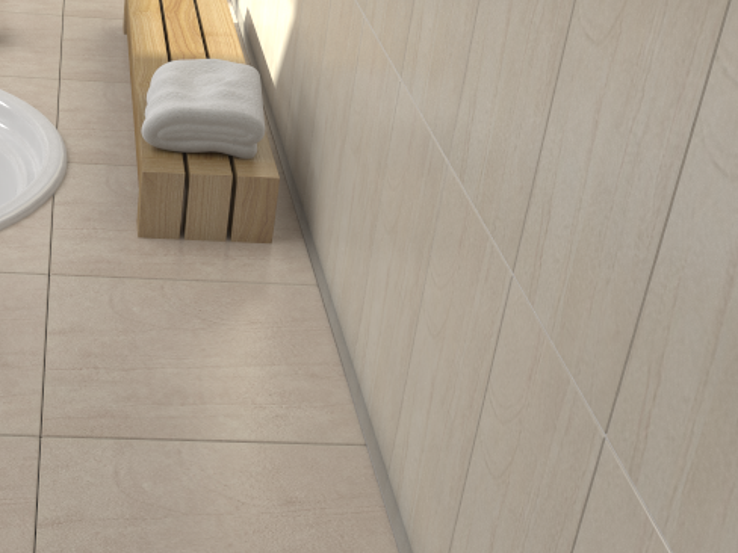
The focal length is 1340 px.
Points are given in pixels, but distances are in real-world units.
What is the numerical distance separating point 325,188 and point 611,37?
1.31 metres

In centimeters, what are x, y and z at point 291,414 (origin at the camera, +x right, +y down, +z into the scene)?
(-12, 22, 208)

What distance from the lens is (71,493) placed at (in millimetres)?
1825

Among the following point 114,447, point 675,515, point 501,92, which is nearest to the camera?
point 675,515

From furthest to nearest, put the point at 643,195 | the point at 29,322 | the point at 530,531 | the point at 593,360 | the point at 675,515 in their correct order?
1. the point at 29,322
2. the point at 530,531
3. the point at 593,360
4. the point at 643,195
5. the point at 675,515

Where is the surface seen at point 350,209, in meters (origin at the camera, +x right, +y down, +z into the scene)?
(-0.03, -0.11, 2.31)

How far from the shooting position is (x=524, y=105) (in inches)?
58.2

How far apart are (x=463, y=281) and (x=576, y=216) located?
359mm

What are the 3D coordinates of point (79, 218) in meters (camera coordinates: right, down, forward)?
(-0.56, -0.11, 2.57)

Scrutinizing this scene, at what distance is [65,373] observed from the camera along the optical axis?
6.84 ft

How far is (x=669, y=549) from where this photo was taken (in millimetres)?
1099

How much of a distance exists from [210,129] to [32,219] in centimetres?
39

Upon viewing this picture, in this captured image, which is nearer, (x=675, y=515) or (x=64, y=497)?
(x=675, y=515)

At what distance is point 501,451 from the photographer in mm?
1497

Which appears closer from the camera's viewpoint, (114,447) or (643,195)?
(643,195)

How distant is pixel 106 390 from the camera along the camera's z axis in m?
2.06

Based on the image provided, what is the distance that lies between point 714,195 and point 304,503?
0.98m

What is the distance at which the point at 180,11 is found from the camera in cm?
336

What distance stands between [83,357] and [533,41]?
100 centimetres

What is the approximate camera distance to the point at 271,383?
7.07 feet

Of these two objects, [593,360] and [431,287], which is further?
[431,287]

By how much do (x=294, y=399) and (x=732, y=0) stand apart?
1216 millimetres

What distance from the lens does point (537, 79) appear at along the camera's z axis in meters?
1.44
